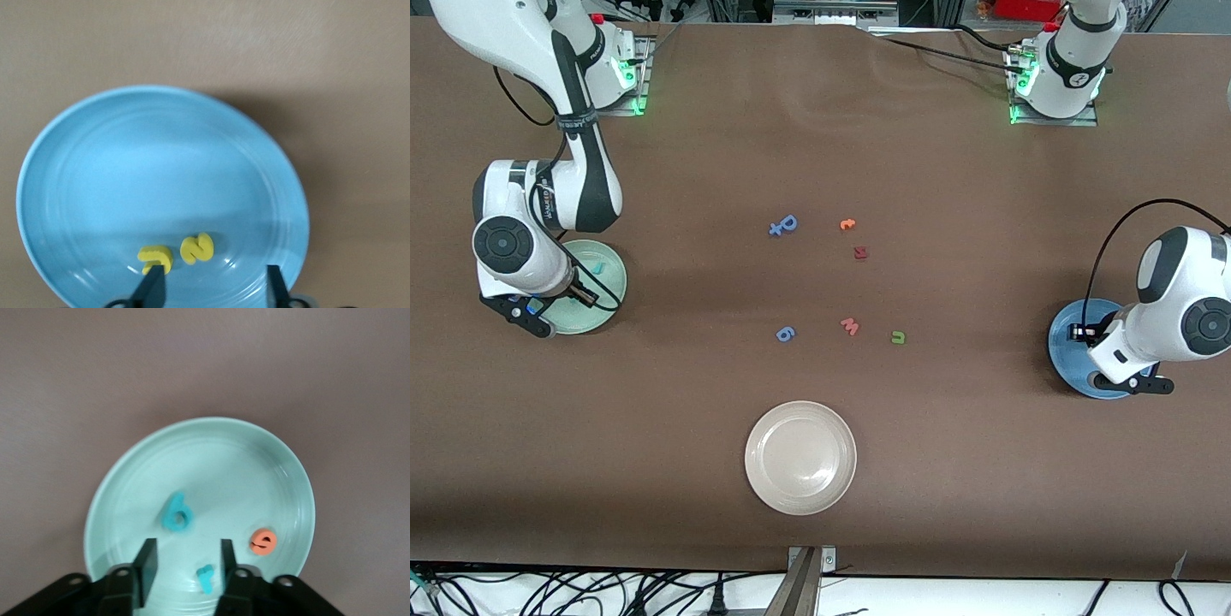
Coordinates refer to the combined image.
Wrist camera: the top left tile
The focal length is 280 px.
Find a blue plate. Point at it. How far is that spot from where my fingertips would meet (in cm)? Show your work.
Where the fingertips would meet: at (215, 278), depth ≈ 16.4 cm
Blue plate: at (144, 162), depth ≈ 18.9 cm
Forward = object depth - fingertip depth = 18.9 - 16.4 = 2.5 cm
Right of the fingertips ≈ -4.9 cm
Down from the fingertips ≈ -6.9 cm
Total distance = sqrt(forward^2 + right^2 + down^2) = sqrt(2.5^2 + (-4.9)^2 + (-6.9)^2) = 8.8 cm
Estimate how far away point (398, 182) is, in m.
0.20
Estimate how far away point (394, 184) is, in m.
0.20
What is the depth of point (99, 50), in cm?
17.2
